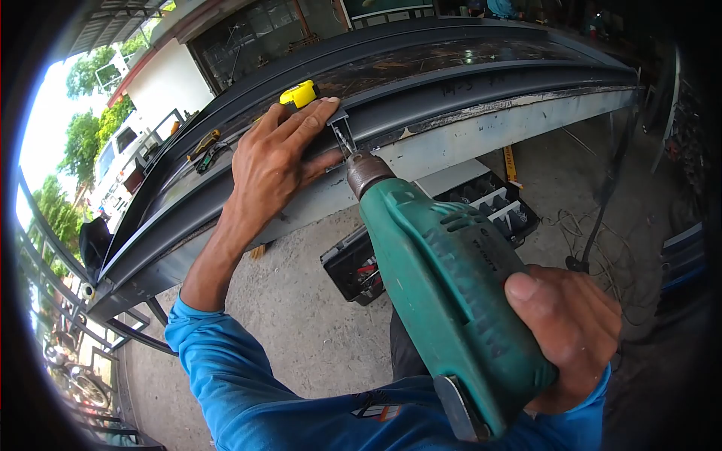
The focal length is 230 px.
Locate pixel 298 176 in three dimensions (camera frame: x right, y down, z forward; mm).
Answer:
(-64, -42, 203)

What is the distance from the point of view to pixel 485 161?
1239mm

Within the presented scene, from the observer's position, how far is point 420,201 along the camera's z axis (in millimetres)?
119

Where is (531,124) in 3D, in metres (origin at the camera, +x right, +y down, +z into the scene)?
(0.271, -0.162, 0.289)

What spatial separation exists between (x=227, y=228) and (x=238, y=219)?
0.066 feet

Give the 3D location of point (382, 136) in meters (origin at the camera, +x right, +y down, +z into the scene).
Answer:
(0.016, -0.097, 0.250)

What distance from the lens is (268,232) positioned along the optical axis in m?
0.308

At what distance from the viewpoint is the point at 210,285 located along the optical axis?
0.749 ft

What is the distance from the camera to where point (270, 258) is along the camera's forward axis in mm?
1224

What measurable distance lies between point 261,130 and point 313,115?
0.050 metres

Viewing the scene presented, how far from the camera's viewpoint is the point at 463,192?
1.068 meters

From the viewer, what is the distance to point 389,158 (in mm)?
279

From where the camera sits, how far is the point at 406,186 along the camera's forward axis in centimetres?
12.9

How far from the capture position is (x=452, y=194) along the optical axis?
104.5cm

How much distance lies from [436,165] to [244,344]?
372mm
